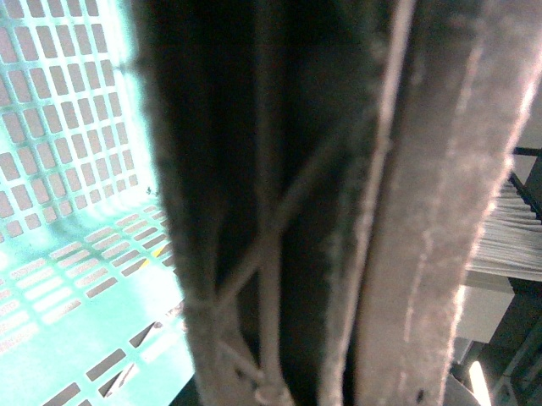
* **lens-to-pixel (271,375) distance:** 61 mm.
